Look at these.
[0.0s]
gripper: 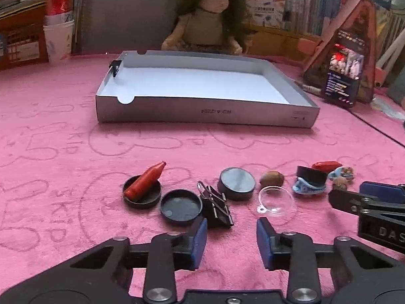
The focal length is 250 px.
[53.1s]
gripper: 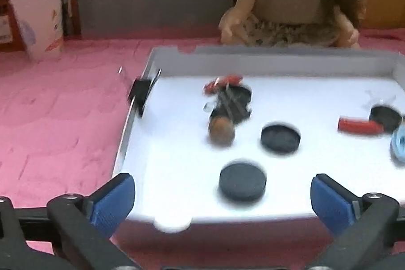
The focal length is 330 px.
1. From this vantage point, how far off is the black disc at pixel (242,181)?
about 22.6 centimetres
